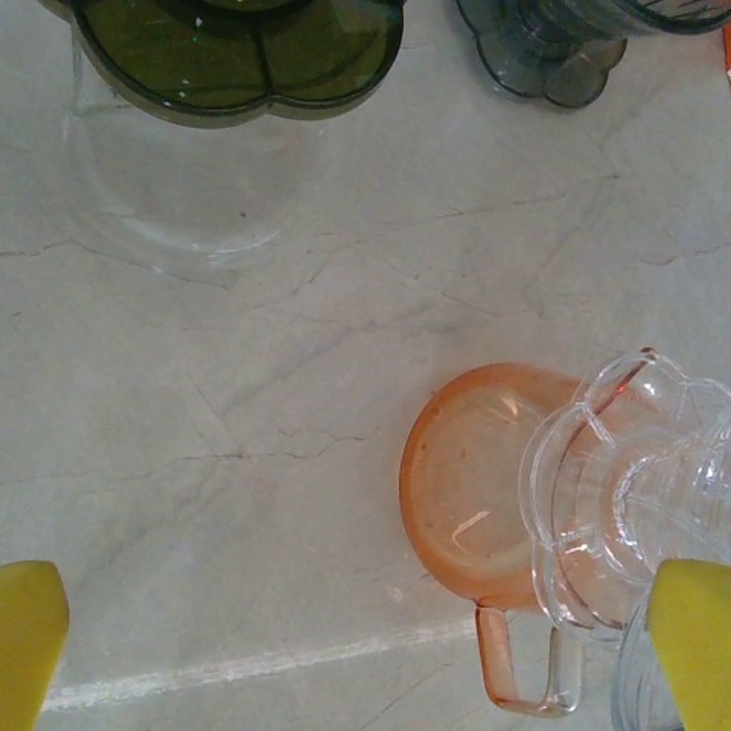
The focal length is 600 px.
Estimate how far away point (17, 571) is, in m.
0.08
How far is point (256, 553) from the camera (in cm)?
23.6
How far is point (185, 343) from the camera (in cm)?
23.3
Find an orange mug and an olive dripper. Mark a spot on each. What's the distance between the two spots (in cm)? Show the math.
Orange mug: at (468, 480), depth ≈ 26.8 cm
Olive dripper: at (241, 52), depth ≈ 13.1 cm
Offset across the image ≈ 14.3 cm
Depth offset = 26.8 - 13.1 = 13.7 cm
Straight-line distance = √(offset across the image² + depth offset²) = √(14.3² + 13.7²) = 19.8 cm
